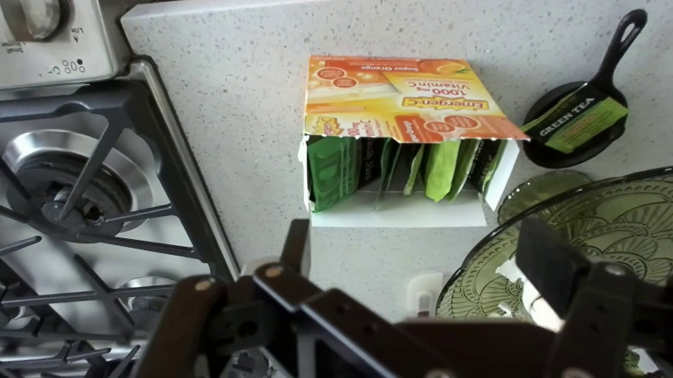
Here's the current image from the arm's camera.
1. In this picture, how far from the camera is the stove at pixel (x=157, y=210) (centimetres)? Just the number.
38.5
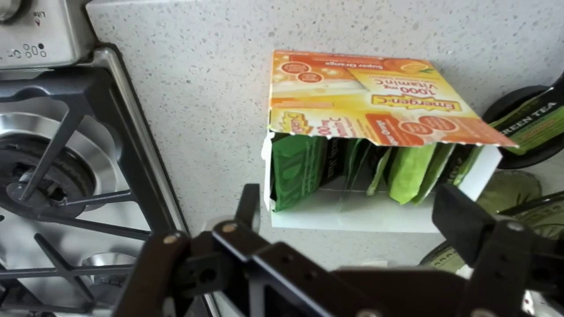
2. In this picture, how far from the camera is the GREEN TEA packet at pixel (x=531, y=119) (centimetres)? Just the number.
29.0
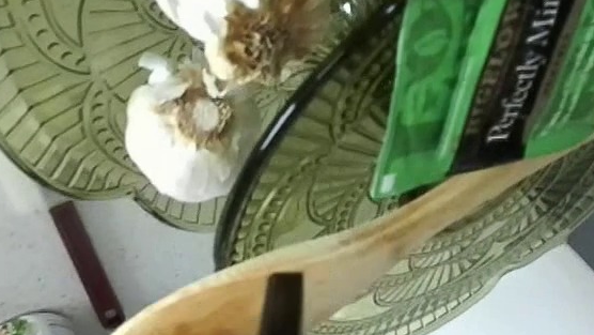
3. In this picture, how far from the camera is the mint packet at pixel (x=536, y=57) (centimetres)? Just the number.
21.7
